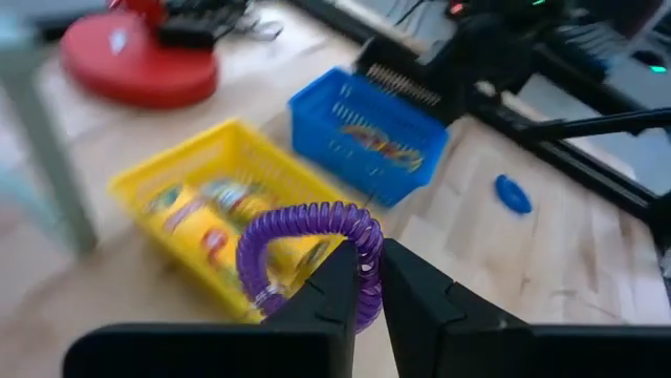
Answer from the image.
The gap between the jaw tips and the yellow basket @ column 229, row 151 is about 0.209 metres.
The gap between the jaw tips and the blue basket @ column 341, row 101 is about 0.328 metres.
